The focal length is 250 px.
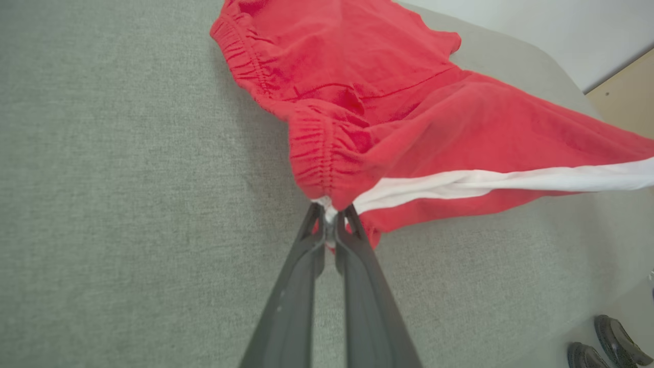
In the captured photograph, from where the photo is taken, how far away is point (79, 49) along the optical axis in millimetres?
150

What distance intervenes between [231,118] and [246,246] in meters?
0.09

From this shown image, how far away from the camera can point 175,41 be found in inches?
6.91

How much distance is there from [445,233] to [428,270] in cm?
3.3

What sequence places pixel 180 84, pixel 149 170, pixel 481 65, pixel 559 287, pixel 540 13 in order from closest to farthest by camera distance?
pixel 149 170 → pixel 180 84 → pixel 559 287 → pixel 481 65 → pixel 540 13

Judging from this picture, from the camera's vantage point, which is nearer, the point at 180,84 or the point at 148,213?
the point at 148,213

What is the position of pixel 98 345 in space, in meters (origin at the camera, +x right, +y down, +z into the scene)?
(-0.103, 0.068, 0.105)

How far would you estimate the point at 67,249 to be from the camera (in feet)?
0.37

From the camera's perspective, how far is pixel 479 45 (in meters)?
0.37

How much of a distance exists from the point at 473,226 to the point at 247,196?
0.18 m

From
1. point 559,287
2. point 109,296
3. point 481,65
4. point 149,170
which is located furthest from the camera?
point 481,65

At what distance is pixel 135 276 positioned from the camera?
0.12m

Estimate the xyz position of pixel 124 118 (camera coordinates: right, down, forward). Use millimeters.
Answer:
(-119, -45, 141)

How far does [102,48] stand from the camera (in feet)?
0.51

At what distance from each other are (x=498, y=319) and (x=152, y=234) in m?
0.24

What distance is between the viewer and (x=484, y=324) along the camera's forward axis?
17.9 centimetres

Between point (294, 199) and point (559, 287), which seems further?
point (559, 287)

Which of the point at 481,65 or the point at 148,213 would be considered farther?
the point at 481,65

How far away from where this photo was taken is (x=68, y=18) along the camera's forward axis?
15.8 cm

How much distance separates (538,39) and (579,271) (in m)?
0.76

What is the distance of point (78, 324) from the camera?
0.10 meters

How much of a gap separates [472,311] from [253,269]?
16.0 cm

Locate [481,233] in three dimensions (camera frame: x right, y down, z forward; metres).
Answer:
(0.128, 0.033, 0.202)
